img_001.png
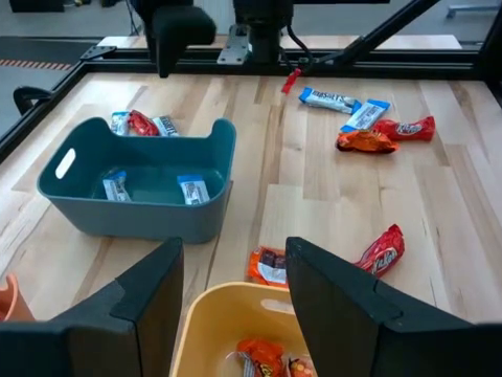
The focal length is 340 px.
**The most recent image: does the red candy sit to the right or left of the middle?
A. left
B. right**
B. right

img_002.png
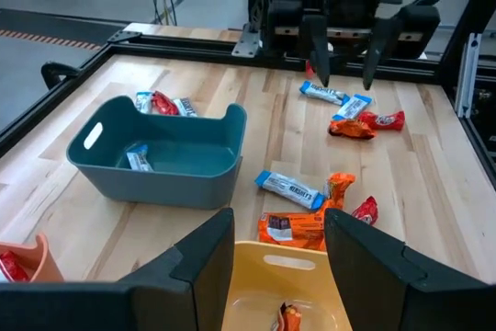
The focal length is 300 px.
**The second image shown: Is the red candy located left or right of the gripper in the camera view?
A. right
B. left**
A. right

